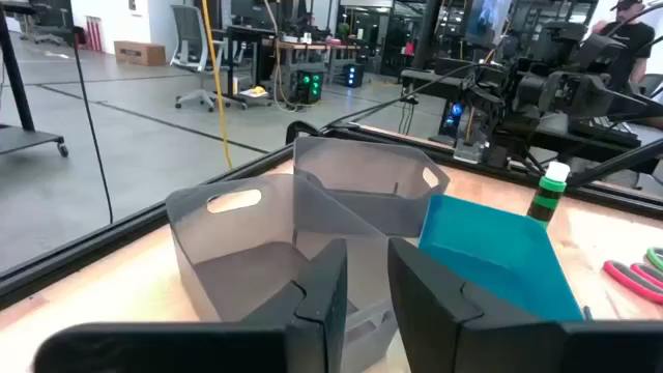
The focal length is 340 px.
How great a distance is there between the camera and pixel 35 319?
0.256m

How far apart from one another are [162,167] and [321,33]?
3.452m

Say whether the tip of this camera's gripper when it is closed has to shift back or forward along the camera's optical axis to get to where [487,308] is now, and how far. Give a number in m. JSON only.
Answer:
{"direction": "back", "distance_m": 0.048}

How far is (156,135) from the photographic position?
3129 mm

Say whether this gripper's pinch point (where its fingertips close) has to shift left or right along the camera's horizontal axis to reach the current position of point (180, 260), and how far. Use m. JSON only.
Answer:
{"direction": "left", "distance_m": 0.139}

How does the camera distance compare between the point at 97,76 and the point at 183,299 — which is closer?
the point at 183,299

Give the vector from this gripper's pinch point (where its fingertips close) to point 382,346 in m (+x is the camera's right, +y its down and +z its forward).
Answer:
(0.027, 0.102, 0.149)

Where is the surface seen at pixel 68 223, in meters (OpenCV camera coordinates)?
(-1.387, 0.171, 1.735)

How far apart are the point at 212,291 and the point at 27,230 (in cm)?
194.0

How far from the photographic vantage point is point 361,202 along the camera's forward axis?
0.421 m

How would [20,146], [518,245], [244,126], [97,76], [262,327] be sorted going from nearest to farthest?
1. [262,327]
2. [518,245]
3. [20,146]
4. [244,126]
5. [97,76]

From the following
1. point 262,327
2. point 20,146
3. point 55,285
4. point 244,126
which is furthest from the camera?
point 244,126

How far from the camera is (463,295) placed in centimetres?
6.7

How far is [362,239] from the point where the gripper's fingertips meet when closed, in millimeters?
187

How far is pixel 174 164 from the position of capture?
8.476 ft

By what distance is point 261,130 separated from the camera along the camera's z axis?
3723mm

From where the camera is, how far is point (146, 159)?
102.94 inches

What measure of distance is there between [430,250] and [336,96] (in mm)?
5208

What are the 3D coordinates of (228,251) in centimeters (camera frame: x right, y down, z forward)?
(-11.1, 6.4, 35.3)

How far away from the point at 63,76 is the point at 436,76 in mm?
5020

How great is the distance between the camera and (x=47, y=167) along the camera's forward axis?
2.268 meters

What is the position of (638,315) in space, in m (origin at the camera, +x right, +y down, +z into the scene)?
(0.324, 0.133, 0.354)

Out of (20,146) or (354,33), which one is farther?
(354,33)

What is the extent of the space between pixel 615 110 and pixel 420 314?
0.528m

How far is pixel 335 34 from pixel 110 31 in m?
3.655

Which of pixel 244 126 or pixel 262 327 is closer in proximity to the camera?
pixel 262 327

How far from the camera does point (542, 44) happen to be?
549 millimetres
